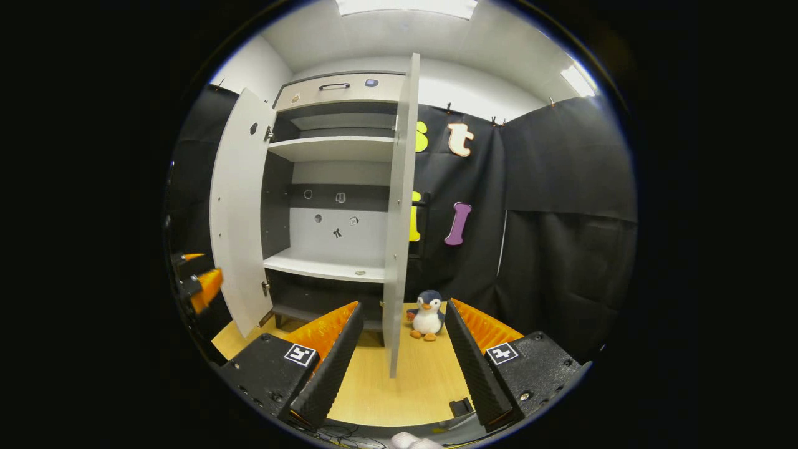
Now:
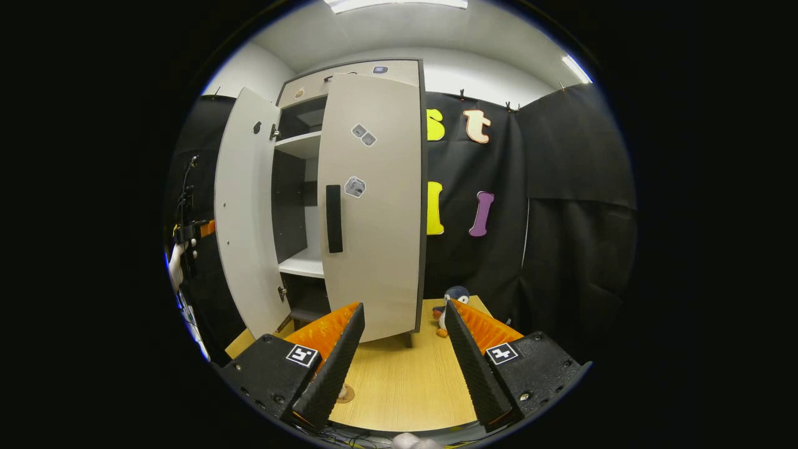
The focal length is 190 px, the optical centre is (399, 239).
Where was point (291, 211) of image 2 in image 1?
[278, 210]
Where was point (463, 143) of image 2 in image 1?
[444, 155]
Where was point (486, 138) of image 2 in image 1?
[468, 152]
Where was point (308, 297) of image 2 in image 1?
[291, 293]
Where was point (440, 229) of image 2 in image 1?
[417, 237]
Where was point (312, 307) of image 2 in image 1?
[294, 303]
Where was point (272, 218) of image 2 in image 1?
[261, 216]
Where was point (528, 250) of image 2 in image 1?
[503, 259]
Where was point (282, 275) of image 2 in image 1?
[266, 271]
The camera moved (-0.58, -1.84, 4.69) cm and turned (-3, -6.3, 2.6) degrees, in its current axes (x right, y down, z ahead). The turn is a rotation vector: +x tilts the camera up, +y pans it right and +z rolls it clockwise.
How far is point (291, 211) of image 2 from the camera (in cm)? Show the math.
Match in image 1: (278, 210)
Lens distortion: too large to triangulate
Estimated depth: about 65.1 cm
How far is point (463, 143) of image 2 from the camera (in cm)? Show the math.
Match in image 1: (444, 155)
Lens distortion: too large to triangulate
Estimated depth: about 90.4 cm
